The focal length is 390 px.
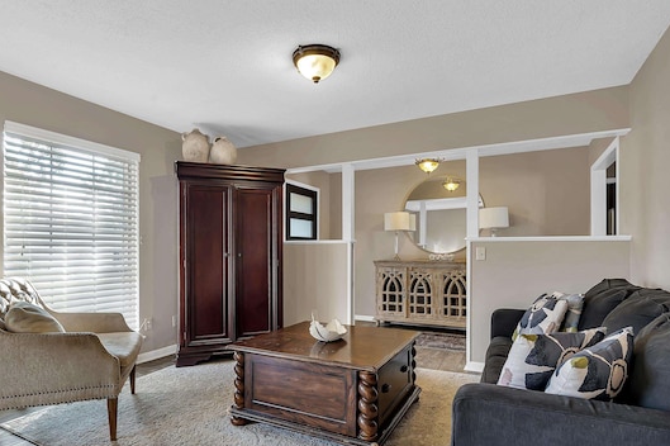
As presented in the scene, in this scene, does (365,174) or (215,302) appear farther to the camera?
(365,174)

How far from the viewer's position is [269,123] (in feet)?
13.4

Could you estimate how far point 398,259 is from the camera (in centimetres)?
564

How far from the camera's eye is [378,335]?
2654 mm

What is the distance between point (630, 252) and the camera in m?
3.13

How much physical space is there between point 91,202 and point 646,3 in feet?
13.6

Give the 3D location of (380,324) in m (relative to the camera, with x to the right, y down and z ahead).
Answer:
(0.65, 1.47, 5.53)

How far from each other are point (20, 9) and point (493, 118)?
3.51m

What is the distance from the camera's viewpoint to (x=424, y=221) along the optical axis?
5712 mm

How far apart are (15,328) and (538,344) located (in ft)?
8.65

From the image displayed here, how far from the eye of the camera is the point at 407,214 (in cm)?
558

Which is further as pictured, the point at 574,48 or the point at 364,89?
the point at 364,89

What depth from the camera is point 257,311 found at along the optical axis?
156 inches

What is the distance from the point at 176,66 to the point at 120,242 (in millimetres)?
1815

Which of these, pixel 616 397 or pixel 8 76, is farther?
pixel 8 76

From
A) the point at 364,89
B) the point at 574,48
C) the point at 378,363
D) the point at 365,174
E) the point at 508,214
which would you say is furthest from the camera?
the point at 365,174

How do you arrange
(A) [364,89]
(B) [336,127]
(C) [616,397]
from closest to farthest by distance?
(C) [616,397] < (A) [364,89] < (B) [336,127]

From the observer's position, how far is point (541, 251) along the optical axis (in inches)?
134

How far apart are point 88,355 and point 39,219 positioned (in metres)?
1.55

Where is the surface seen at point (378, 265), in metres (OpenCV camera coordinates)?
(0.60, 0.61, 5.48)

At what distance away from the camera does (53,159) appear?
3.15 meters

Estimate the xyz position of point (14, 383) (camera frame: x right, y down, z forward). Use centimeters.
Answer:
(-176, 88, 203)

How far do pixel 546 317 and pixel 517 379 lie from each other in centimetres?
99
